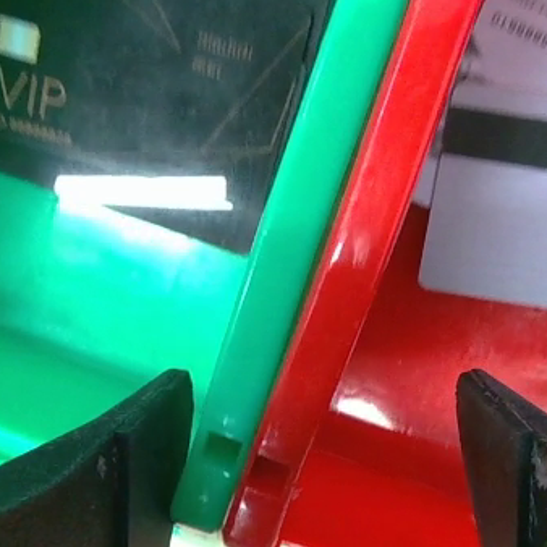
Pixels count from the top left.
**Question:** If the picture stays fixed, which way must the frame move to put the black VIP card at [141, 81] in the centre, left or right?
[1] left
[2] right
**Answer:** [1]

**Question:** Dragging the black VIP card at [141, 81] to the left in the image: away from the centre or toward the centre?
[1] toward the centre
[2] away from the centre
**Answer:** [2]

